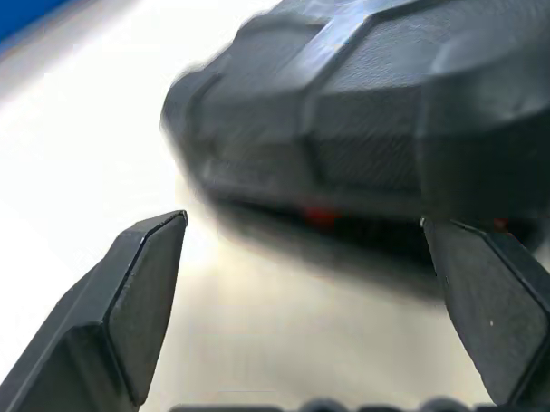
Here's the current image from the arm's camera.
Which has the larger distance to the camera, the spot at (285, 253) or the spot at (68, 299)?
Comparing the spot at (68, 299) and the spot at (285, 253), the more distant object is the spot at (285, 253).
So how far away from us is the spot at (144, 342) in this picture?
In this image, the depth of the spot at (144, 342) is roughly 0.073 m.
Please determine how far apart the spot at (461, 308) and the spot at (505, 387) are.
Measured in 3D, the distance from the spot at (461, 308) to the spot at (505, 387) is 0.017 m.
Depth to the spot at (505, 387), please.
The z-distance from the camera to the spot at (505, 387) is 0.069 m.
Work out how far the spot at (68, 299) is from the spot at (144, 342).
Straight-line distance, the spot at (68, 299) to the spot at (144, 342): 0.018 m.
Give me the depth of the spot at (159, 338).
The distance from the camera to the spot at (159, 338) is 0.082 m.
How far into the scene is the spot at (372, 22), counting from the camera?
The distance between the lens and the spot at (372, 22) is 0.079 m.
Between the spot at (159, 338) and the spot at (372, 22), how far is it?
The segment joining the spot at (372, 22) and the spot at (159, 338) has a length of 0.087 m.
